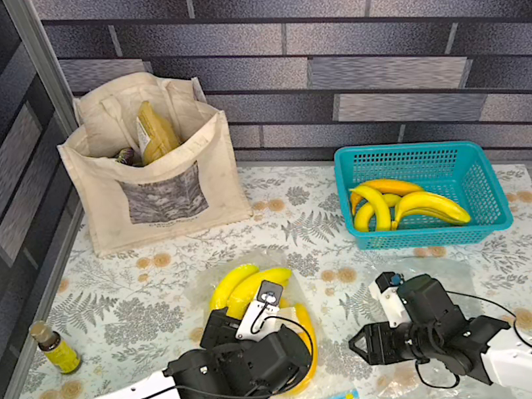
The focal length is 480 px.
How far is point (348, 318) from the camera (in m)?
0.962
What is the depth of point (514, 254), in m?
1.069
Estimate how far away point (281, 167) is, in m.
1.226
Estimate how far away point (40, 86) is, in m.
1.039
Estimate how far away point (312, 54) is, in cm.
103.4
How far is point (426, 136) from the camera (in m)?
1.219
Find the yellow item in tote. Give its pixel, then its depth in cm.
(163, 137), 95.7 cm
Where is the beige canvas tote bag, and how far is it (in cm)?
(199, 186), 98.6 cm
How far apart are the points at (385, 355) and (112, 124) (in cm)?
72.3
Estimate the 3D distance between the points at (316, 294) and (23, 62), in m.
0.766
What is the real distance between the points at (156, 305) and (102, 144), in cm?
36.5
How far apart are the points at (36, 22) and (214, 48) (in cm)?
35.3
